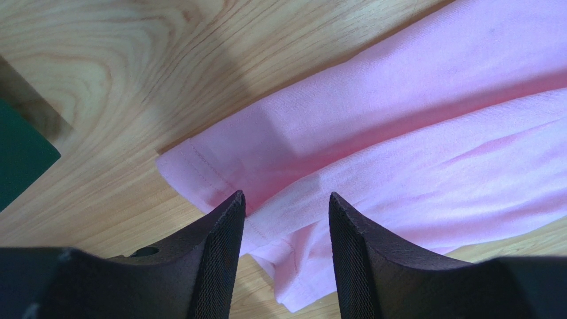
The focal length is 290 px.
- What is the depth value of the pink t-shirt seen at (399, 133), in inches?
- 6.5 inches
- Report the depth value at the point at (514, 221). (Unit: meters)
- 0.214 meters
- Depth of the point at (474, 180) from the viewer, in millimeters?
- 193 millimeters
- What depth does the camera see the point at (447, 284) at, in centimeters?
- 4.4 centimeters
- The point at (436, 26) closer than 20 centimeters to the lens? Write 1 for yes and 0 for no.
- 1
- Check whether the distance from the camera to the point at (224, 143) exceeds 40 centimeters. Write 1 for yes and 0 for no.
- 0
